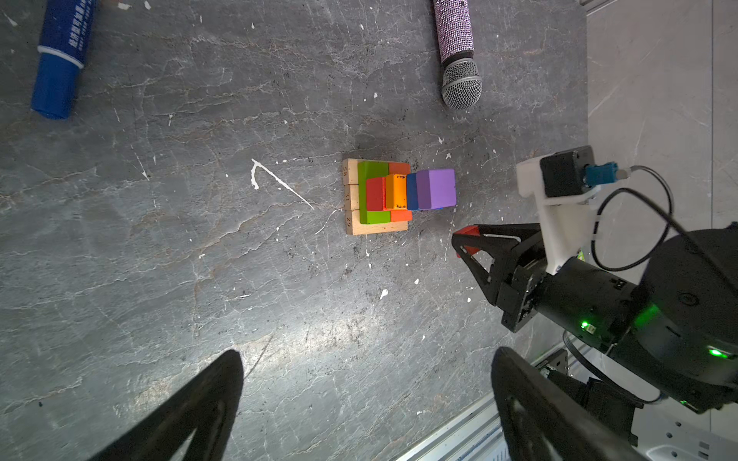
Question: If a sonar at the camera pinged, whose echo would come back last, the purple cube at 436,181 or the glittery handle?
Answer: the glittery handle

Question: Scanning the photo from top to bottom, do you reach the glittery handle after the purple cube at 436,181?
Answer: no

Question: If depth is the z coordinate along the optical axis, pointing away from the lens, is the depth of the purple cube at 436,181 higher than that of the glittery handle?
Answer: no

